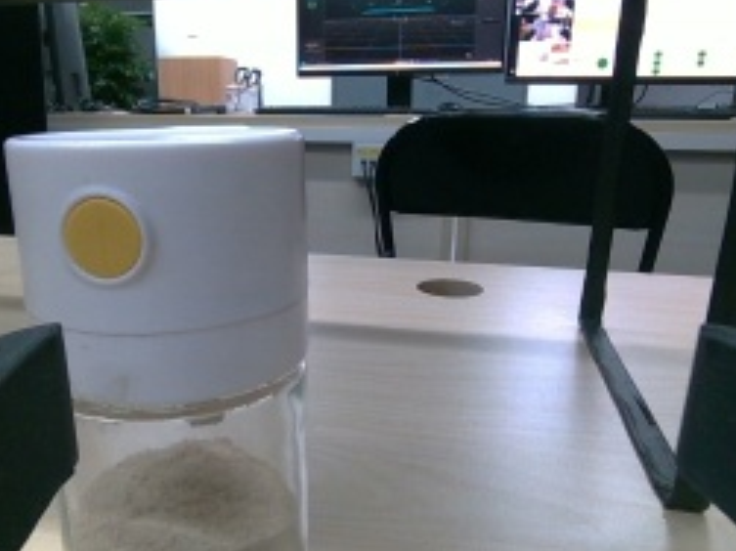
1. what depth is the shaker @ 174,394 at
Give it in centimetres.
12.3cm.
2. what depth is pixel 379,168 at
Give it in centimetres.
106.6cm.
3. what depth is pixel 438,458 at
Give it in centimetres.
27.3cm.
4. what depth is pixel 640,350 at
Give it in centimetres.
40.4cm.
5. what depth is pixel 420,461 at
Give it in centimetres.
27.1cm.
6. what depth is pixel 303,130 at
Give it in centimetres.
162.9cm.
